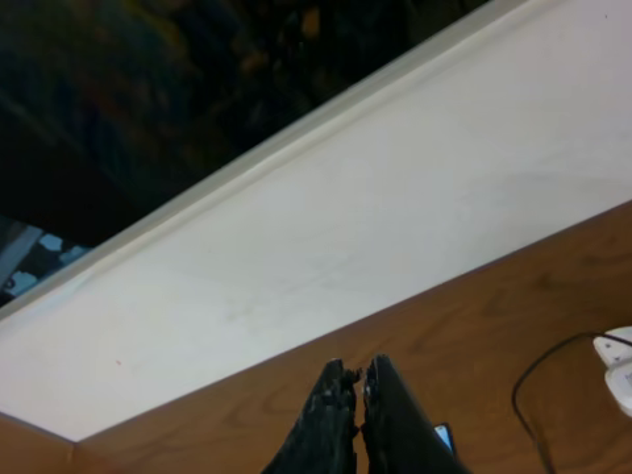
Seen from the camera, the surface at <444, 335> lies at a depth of 69 cm.
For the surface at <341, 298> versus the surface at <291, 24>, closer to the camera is the surface at <341, 298>.
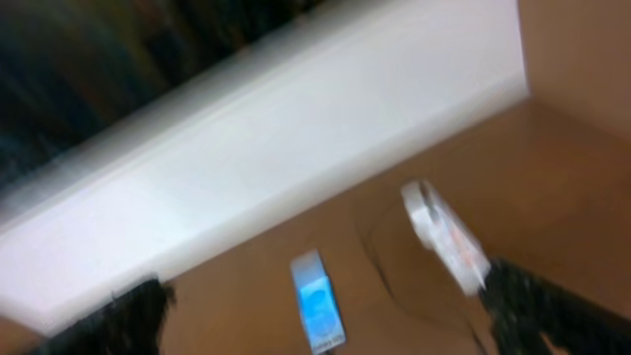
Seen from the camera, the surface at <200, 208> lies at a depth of 85 cm.
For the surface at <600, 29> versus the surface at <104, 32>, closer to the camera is the surface at <600, 29>.
